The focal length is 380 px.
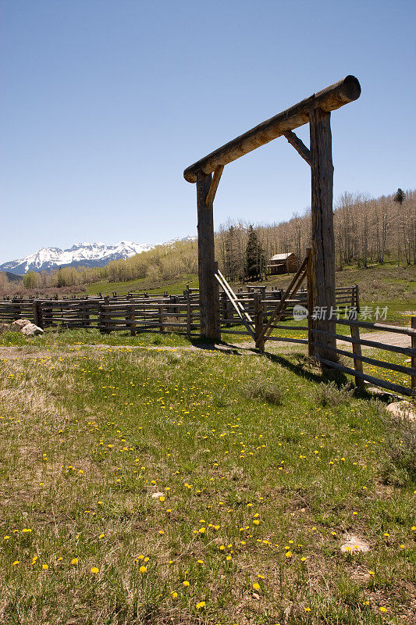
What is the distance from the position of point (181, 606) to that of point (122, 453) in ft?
8.27

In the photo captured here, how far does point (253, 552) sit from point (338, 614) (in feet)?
2.75

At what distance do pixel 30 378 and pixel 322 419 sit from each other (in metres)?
5.47

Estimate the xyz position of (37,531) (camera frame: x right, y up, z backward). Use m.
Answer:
(-1.50, -1.93, -3.34)

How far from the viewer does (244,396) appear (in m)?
7.08

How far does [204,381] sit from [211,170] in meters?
7.32

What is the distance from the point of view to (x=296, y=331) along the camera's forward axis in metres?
19.9

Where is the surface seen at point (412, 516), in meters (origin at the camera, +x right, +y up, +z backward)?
(1.89, -1.88, -3.50)

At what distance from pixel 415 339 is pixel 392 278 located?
40.4 m

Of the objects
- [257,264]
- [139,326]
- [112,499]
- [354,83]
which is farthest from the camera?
[257,264]

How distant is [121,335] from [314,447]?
12.5m

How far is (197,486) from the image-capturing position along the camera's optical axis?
4.22 metres

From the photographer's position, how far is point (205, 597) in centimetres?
273

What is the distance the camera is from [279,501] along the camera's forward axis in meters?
3.96

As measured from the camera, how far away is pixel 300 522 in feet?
11.8

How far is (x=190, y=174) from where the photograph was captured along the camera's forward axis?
12867 mm

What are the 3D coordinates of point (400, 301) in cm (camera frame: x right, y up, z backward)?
(1481, 87, -2917)

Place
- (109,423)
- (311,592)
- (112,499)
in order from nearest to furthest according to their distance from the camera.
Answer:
(311,592)
(112,499)
(109,423)

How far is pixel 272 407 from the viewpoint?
6633 mm

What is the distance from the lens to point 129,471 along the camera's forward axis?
14.9 feet

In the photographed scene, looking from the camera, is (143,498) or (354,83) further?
(354,83)

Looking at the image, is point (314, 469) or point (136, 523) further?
point (314, 469)

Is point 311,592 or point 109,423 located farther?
point 109,423
